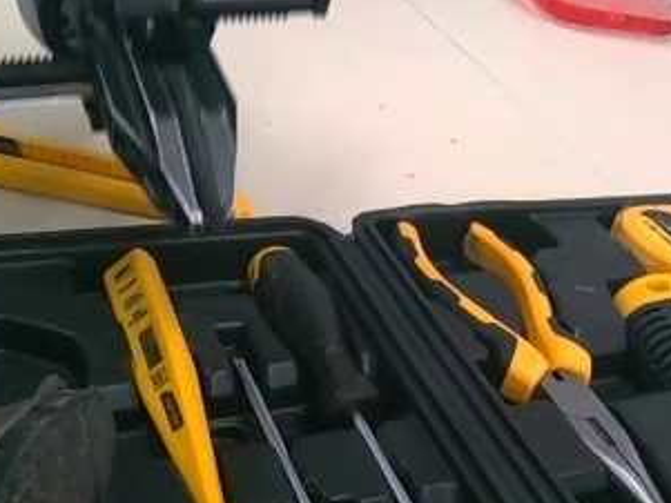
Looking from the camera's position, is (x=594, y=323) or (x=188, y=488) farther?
(x=594, y=323)

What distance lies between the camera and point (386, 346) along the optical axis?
285 millimetres

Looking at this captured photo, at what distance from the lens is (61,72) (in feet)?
0.890

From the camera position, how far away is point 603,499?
254 mm

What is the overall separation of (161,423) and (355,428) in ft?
0.188

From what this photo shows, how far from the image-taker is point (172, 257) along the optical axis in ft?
1.026

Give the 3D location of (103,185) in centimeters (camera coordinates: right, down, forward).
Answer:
(-9.8, -2.7, 37.2)

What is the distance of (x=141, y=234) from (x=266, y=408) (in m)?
0.085

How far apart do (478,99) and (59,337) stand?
1.139 ft

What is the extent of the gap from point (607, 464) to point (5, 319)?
19.1 centimetres

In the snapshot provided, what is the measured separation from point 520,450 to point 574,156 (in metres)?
0.283

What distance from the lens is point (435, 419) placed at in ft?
0.859

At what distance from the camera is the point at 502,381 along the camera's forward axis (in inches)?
11.39

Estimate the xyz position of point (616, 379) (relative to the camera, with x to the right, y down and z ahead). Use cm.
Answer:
(10.3, 4.7, 31.6)

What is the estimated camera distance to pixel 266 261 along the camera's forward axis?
0.319 metres

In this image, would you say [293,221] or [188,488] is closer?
[188,488]

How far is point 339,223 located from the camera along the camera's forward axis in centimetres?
38.8

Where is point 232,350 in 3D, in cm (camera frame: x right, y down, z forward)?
(-3.5, 3.3, 28.9)

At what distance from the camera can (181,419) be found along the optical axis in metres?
0.243

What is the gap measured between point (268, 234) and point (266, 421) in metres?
0.090
